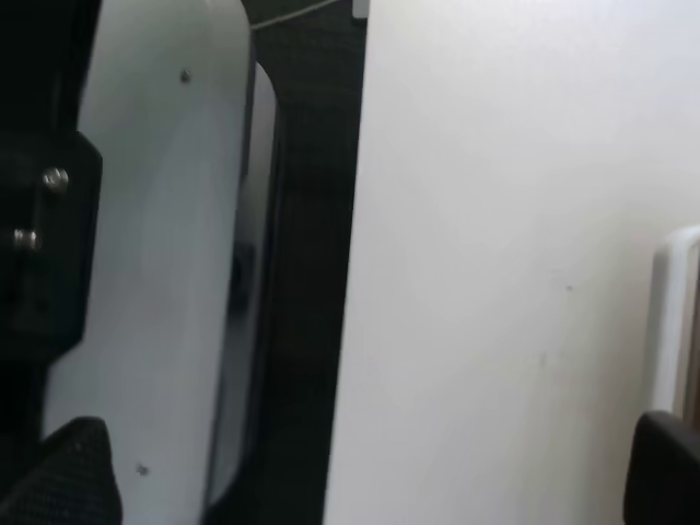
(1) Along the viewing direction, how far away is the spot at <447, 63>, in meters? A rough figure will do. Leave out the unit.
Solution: 0.32
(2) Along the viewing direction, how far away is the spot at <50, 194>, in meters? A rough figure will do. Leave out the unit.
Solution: 0.28
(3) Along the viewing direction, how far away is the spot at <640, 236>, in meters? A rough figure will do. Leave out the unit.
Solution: 0.32
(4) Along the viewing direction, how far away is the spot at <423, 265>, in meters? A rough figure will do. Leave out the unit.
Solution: 0.32
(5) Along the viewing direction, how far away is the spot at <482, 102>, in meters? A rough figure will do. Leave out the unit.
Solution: 0.32
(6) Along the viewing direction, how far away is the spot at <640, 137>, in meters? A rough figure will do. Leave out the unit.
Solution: 0.32
